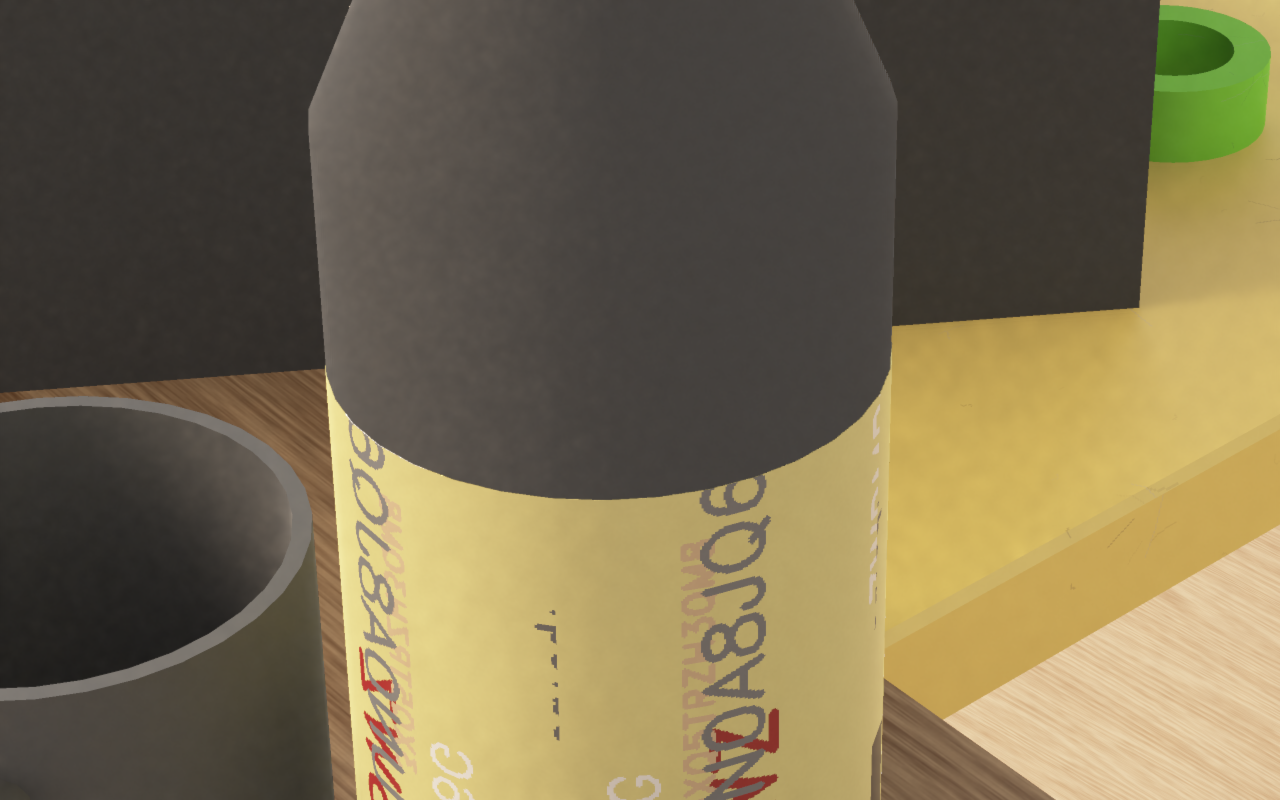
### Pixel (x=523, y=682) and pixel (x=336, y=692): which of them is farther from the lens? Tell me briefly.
Pixel (x=336, y=692) is further.

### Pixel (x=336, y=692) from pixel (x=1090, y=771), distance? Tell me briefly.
My estimate is 108.5 cm.

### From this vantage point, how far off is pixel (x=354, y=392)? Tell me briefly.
Estimated at 44.1 cm.

